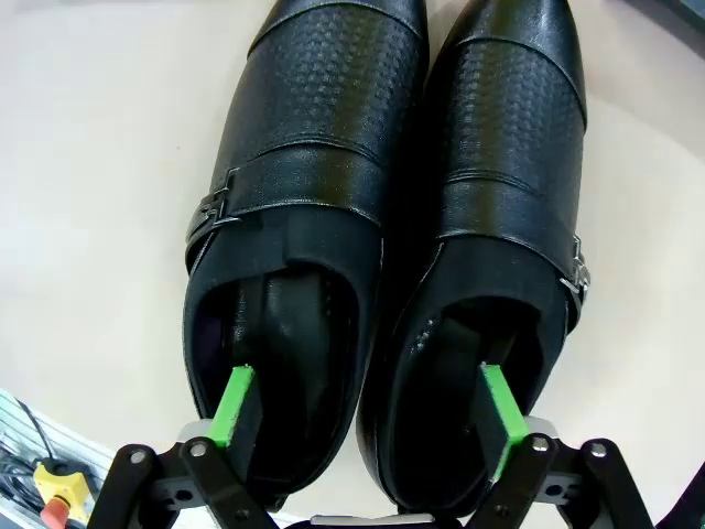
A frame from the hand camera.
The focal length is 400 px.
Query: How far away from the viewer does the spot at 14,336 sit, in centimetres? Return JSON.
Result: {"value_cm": 22.9}
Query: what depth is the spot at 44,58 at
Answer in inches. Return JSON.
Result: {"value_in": 7.2}
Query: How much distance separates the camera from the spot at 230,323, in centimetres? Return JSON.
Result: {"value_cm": 12.5}
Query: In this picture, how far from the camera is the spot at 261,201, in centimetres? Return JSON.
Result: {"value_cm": 11.9}
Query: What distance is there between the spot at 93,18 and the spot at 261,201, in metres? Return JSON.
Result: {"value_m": 0.205}
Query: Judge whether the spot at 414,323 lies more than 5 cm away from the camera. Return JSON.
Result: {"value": true}
